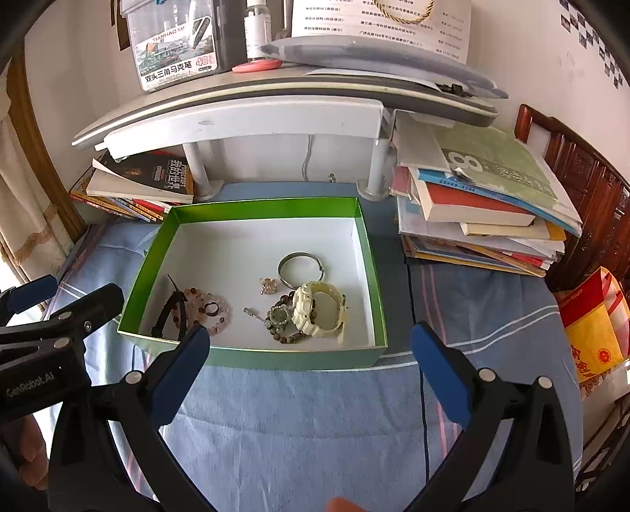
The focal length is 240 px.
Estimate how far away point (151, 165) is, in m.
0.382
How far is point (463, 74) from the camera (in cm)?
14.5
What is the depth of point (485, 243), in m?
0.256
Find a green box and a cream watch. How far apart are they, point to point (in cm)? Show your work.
Green box: at (226, 246), depth ≈ 35.4 cm
Cream watch: at (302, 299), depth ≈ 24.8 cm
Difference across the image ≈ 13.5 cm
Depth difference = 35.4 − 24.8 = 10.6 cm
Total distance = √(difference across the image² + depth difference²) = √(13.5² + 10.6²) = 17.2 cm
